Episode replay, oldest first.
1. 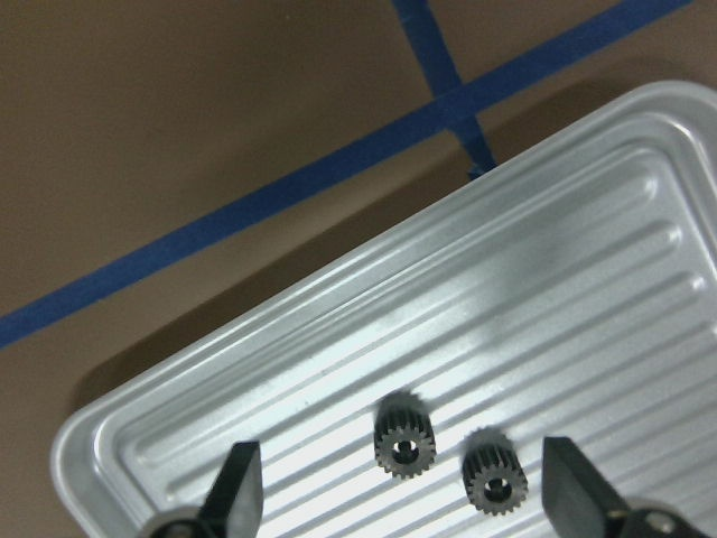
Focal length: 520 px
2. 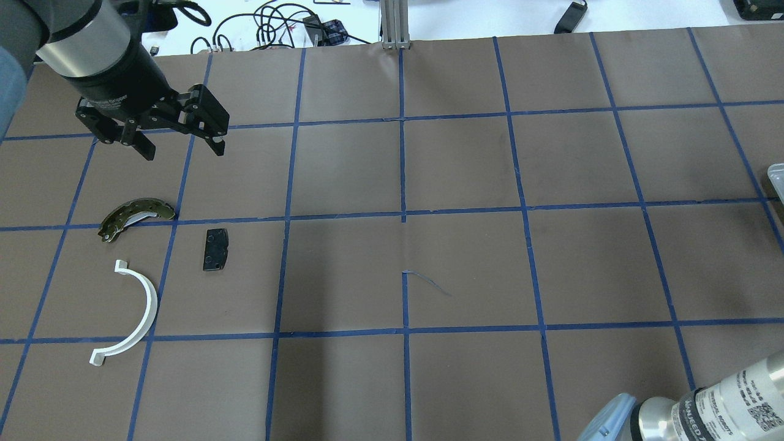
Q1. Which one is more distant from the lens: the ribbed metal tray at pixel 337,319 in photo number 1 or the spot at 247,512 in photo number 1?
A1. The ribbed metal tray at pixel 337,319 in photo number 1

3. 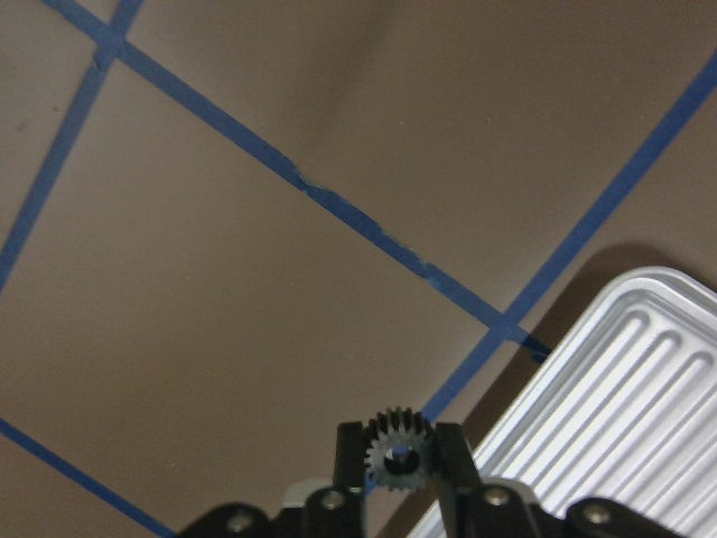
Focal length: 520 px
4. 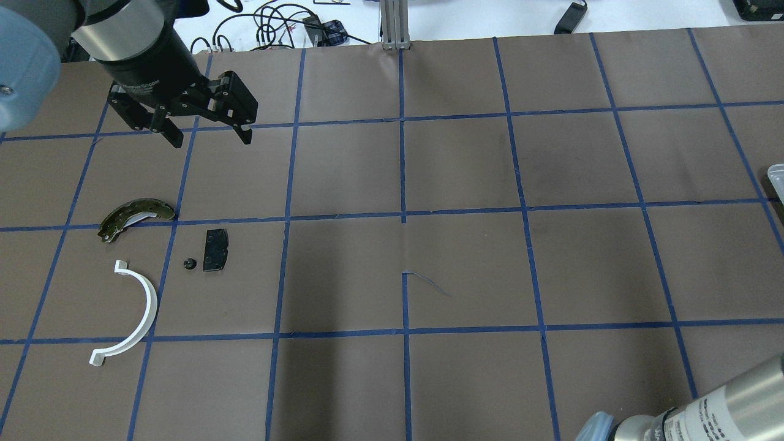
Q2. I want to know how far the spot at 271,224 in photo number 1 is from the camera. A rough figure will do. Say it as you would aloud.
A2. Eighteen centimetres

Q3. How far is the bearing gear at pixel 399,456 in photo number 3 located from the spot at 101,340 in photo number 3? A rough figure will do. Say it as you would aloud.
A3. Twenty-three centimetres

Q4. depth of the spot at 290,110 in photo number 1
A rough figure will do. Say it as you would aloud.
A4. Seventeen centimetres

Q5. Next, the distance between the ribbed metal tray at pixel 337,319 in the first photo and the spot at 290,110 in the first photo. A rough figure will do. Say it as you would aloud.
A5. Seven centimetres

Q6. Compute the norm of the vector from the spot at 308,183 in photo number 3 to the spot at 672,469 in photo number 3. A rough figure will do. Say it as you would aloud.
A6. Twenty-five centimetres

